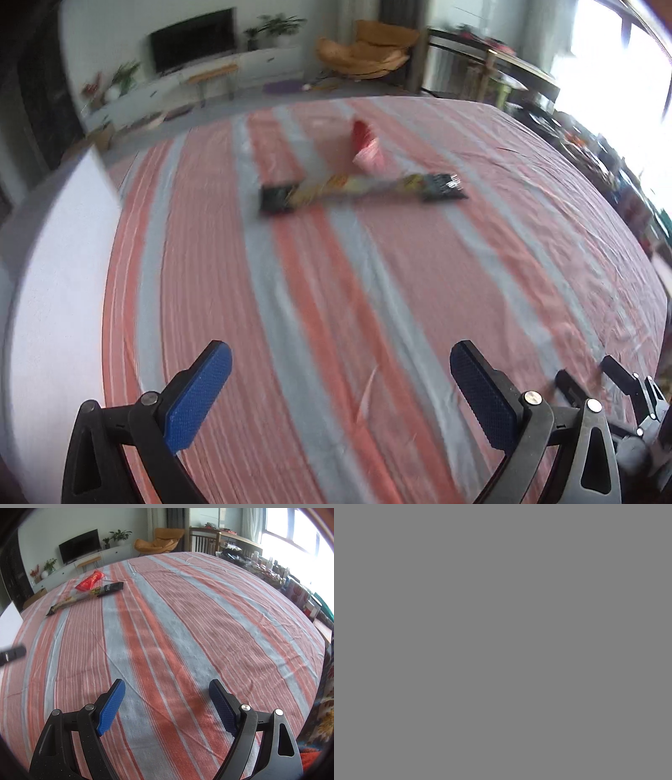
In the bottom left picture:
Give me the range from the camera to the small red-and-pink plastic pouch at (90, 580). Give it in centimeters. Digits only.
26.8
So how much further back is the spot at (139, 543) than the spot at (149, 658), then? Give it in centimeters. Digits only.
135.5
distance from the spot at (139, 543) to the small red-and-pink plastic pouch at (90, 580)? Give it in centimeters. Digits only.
189.4
